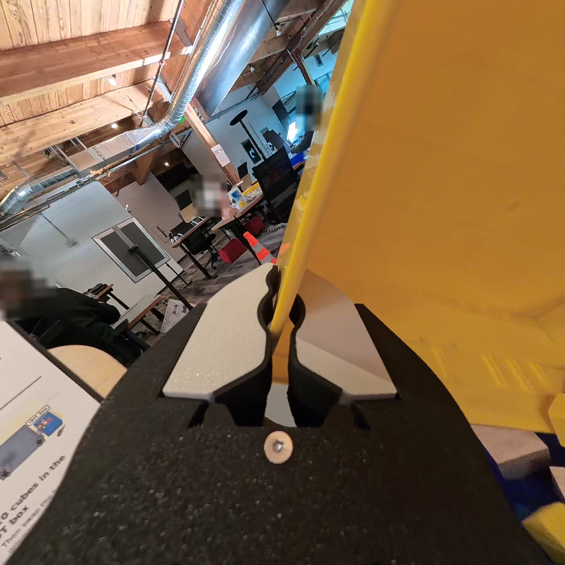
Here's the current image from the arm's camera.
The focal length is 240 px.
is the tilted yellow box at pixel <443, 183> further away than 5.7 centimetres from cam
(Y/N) Y
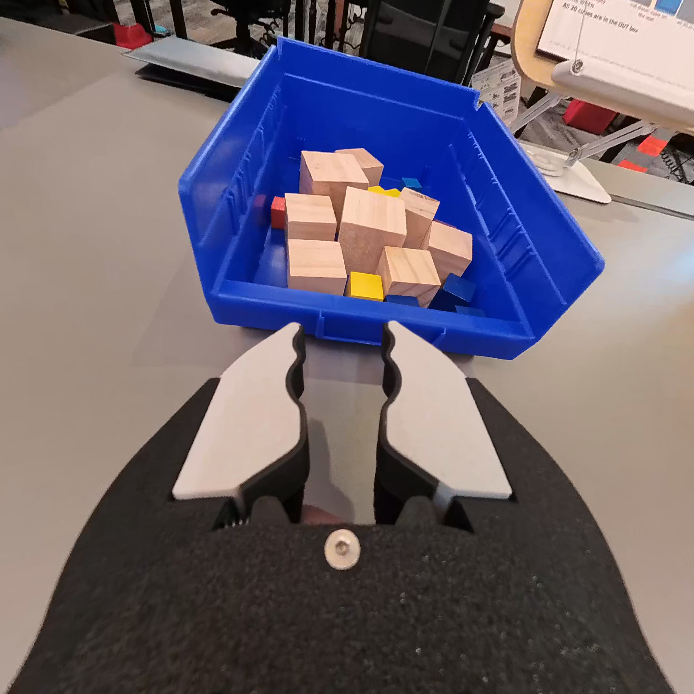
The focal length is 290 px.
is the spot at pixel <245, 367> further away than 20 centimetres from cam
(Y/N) N
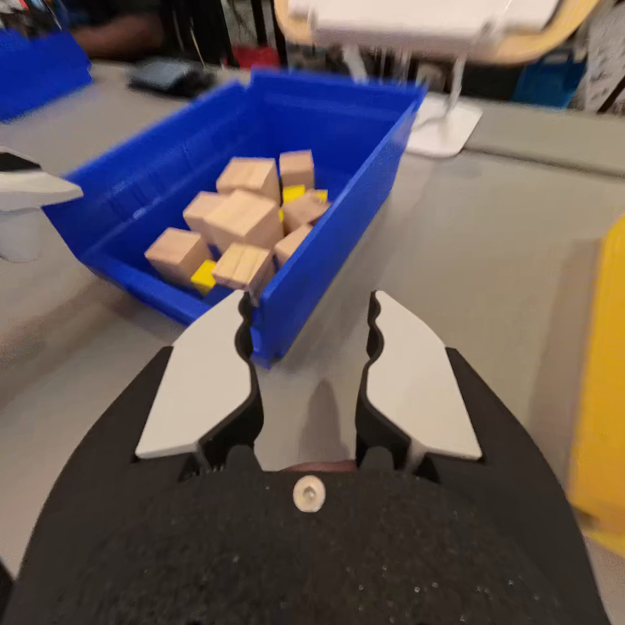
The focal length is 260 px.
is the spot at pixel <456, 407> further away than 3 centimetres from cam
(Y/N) Y
